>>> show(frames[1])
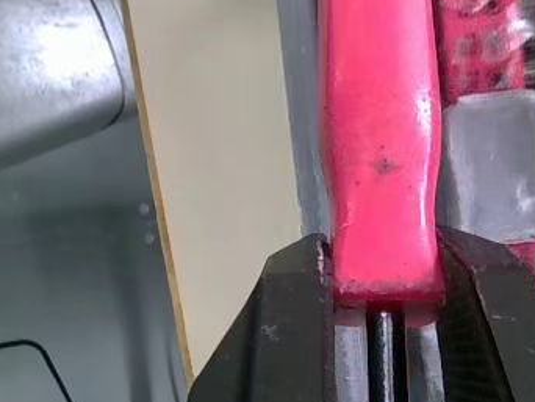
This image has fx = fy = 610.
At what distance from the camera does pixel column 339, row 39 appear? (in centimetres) Approximately 9.8 centimetres
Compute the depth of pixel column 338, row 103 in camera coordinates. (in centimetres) Approximately 9.5 centimetres
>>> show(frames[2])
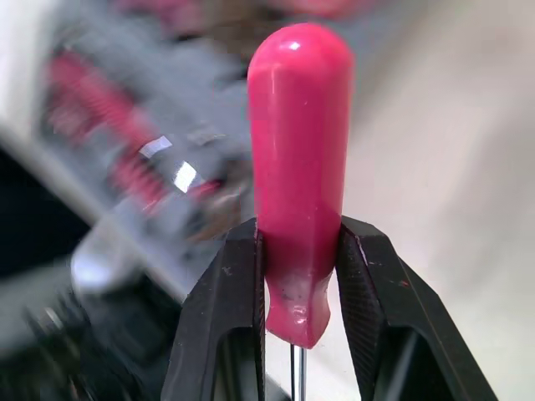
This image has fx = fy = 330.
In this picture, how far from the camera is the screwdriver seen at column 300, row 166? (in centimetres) Approximately 7.2 centimetres
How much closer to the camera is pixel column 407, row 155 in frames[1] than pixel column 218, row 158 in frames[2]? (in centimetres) 9.5 centimetres
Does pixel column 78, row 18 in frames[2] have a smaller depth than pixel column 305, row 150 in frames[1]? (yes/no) No
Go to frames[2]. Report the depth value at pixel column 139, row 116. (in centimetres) Approximately 20.4 centimetres
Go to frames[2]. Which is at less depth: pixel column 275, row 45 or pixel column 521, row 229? Pixel column 275, row 45
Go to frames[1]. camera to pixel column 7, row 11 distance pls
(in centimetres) Approximately 28.8 centimetres
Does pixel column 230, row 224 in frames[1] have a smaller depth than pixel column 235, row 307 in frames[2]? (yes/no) No
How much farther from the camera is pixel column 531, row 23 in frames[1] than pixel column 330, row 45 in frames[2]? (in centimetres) 5.9 centimetres
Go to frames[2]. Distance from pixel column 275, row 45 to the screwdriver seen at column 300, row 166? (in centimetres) Approximately 2.5 centimetres
